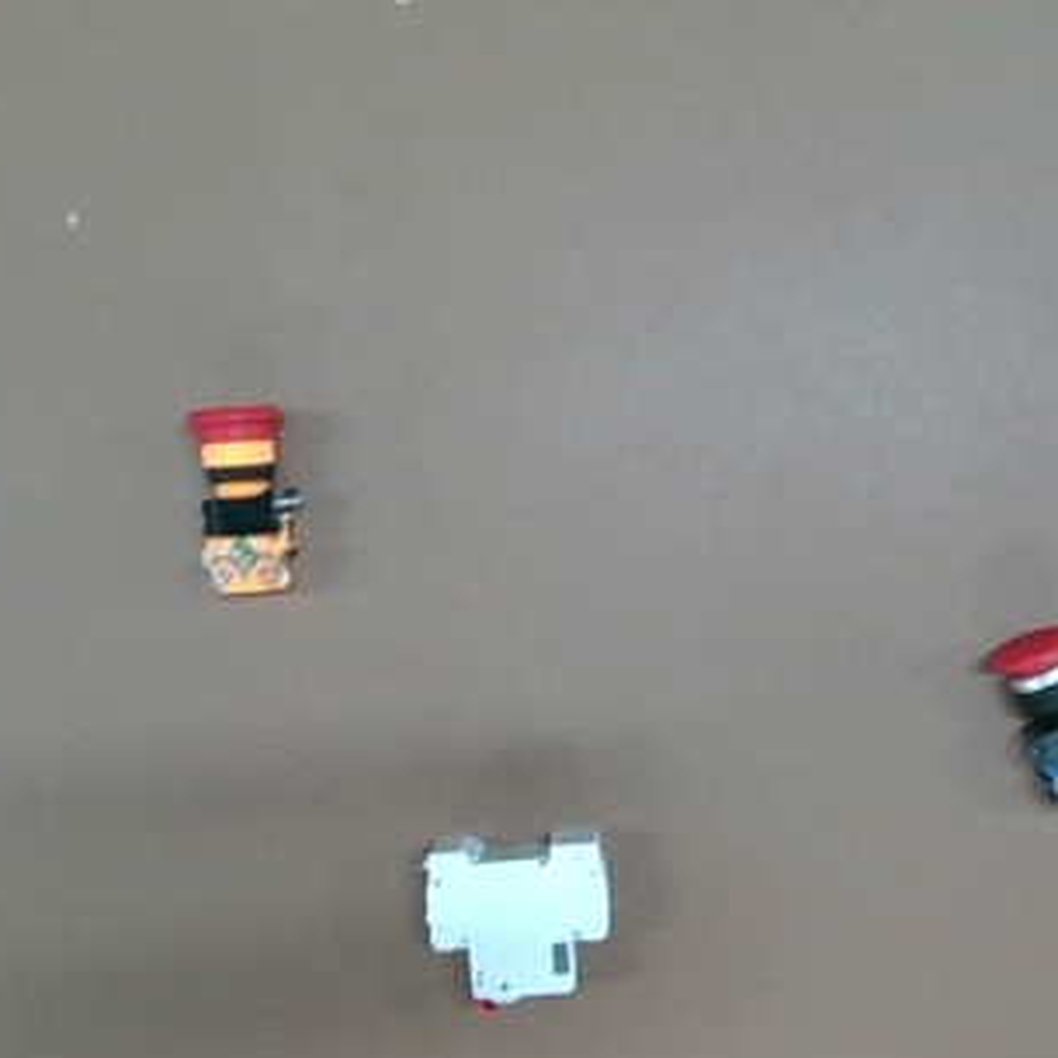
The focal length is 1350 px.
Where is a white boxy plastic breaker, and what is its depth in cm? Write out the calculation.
Location: (518, 920)
Edges: (428, 926), (608, 913)
Size in pixels = √((608 − 428)² + (926 − 913)²) = 180 px
Actual size ≈ 7.8 cm
Distance = focal length × actual size ÷ size in pixels = 1350 × 7.8 ÷ 180 = 58.5 cm
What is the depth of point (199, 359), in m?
0.573
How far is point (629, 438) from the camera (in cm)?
58.6
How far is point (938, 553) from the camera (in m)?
0.599
